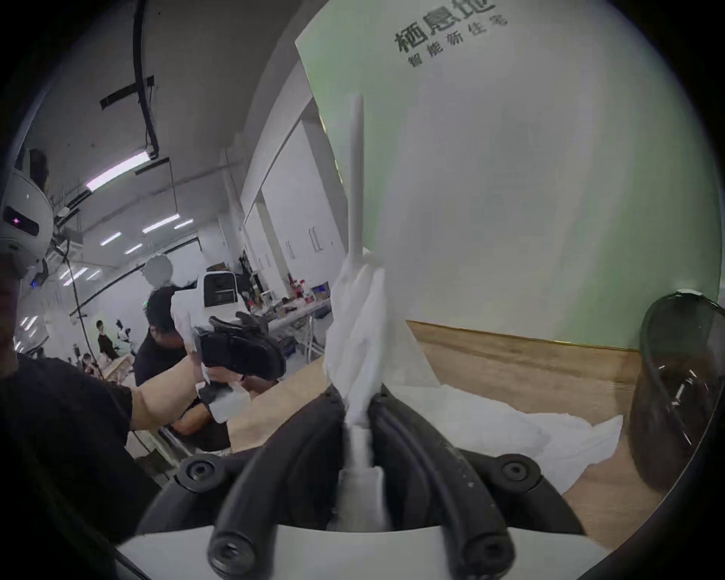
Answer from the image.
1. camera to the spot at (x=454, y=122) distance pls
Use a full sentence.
The estimated depth of the spot at (x=454, y=122) from the camera is 36.1 cm.
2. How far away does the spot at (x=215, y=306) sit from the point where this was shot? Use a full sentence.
The spot at (x=215, y=306) lies at roughly 20.2 cm from the camera.
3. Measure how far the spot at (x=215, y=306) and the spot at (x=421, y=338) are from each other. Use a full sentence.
A straight line from the spot at (x=215, y=306) to the spot at (x=421, y=338) would be 55.9 cm long.
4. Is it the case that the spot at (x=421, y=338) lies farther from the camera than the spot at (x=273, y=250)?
No.
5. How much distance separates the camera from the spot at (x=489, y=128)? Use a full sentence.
From the lens, the spot at (x=489, y=128) is about 31.3 cm away.
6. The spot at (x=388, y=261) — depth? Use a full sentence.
The scene depth at the spot at (x=388, y=261) is 71.9 cm.
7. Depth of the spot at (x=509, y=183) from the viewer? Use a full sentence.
In camera coordinates, the spot at (x=509, y=183) has a depth of 34.3 cm.
